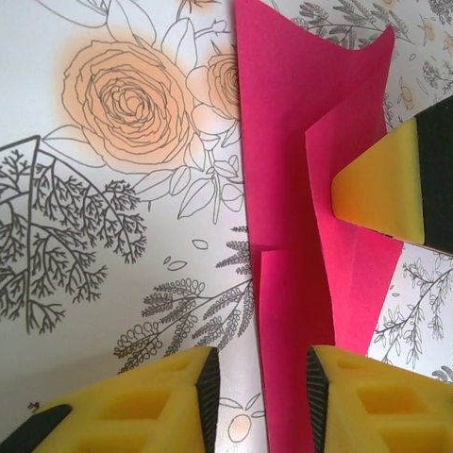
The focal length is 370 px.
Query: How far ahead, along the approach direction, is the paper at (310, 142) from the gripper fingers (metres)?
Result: 0.061 meters more.
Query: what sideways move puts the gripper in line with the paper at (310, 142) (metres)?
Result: Maybe 0.017 meters right.
